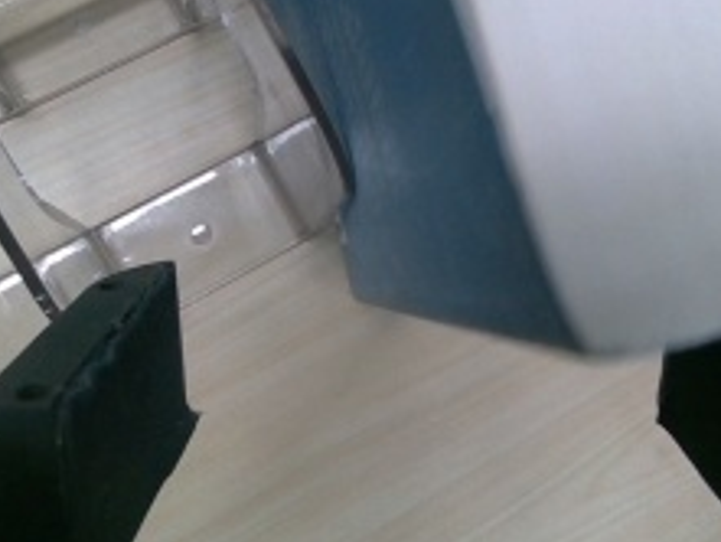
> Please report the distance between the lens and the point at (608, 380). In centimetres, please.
about 31.9 cm
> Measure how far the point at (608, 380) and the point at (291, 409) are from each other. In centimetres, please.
about 14.2 cm
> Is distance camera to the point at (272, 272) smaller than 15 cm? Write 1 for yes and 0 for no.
0
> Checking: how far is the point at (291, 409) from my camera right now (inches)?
about 11.6 in
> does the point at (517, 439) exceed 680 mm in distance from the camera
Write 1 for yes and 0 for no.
0
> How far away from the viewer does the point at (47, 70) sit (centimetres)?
about 28.4 cm
